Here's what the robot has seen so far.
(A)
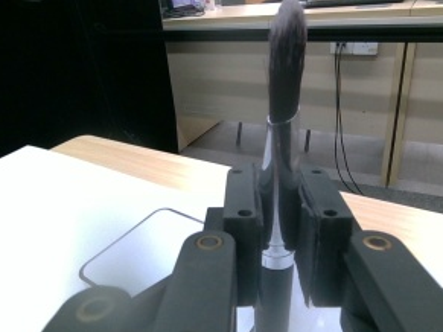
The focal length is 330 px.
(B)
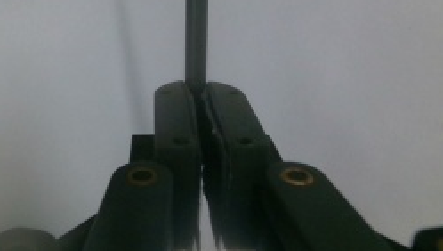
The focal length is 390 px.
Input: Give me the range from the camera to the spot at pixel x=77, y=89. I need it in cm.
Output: 18.7
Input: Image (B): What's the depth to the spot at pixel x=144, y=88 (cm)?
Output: 19.1
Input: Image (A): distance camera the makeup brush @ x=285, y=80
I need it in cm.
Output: 7.8
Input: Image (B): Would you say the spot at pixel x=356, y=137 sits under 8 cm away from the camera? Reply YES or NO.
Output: NO
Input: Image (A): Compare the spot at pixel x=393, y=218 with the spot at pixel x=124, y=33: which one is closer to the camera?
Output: spot at pixel x=393, y=218
